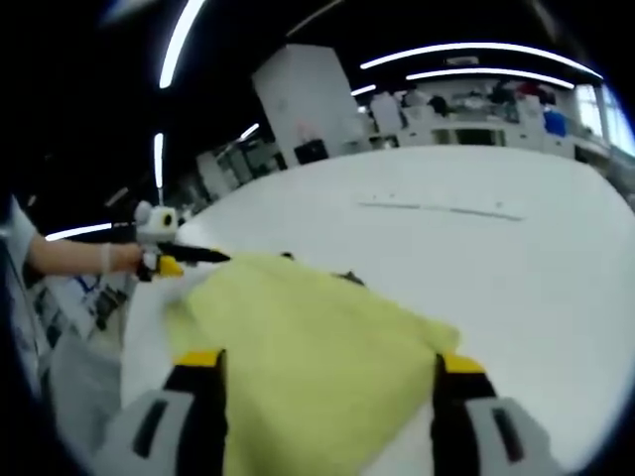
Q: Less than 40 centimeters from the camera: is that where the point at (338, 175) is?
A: no
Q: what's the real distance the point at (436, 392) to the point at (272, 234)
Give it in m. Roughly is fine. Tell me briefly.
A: Taking depth into account, the point at (436, 392) and the point at (272, 234) are 0.40 meters apart.
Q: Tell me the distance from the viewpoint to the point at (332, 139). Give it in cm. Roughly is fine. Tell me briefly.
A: The distance from the camera to the point at (332, 139) is 254 centimeters.
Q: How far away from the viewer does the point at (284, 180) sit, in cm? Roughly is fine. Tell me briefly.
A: The point at (284, 180) lies at roughly 100 centimeters from the camera.
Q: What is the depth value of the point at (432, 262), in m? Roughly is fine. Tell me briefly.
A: The point at (432, 262) lies at roughly 0.20 meters from the camera.
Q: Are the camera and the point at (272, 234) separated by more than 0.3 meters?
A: yes
